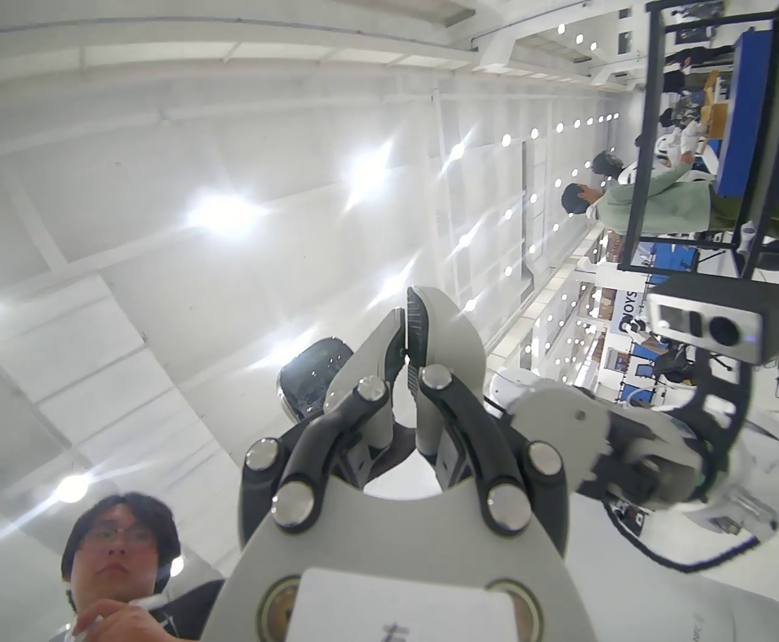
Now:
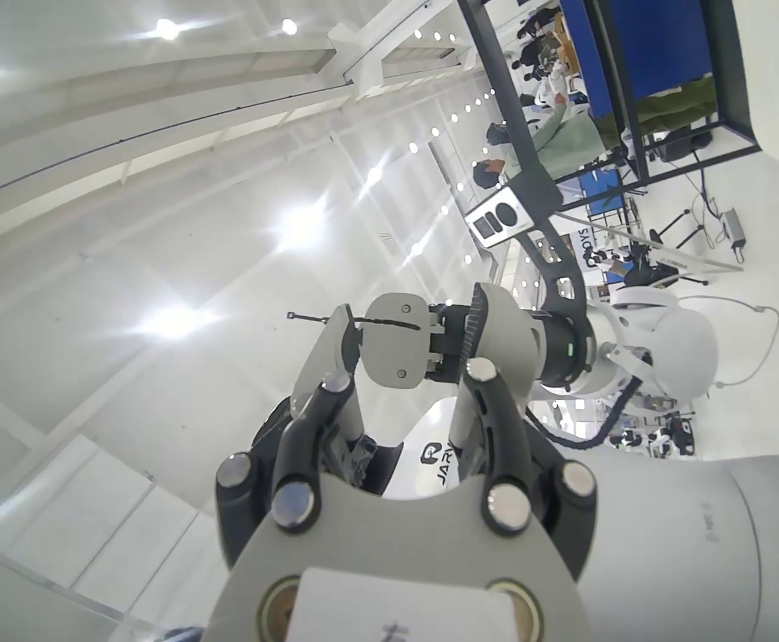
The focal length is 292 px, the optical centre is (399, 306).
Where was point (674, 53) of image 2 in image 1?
out of view
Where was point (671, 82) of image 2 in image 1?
out of view
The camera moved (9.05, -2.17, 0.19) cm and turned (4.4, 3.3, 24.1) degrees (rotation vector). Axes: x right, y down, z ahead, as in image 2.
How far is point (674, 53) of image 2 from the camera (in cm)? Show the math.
In image 1: out of view, so can't triangulate
Depth: about 109.1 cm
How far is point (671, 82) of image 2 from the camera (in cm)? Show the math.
In image 1: out of view, so can't triangulate
Depth: about 116.0 cm
